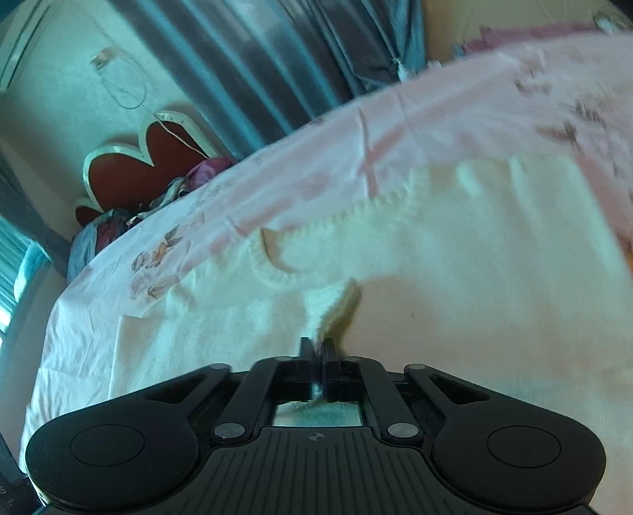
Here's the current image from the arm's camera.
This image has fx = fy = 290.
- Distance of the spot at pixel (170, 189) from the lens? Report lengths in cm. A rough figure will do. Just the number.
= 153
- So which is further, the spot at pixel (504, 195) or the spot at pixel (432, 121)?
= spot at pixel (432, 121)
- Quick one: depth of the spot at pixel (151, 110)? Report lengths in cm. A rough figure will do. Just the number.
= 133
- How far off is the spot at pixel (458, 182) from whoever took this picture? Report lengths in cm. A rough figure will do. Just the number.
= 20
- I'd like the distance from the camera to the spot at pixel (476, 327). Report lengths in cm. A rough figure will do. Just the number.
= 14
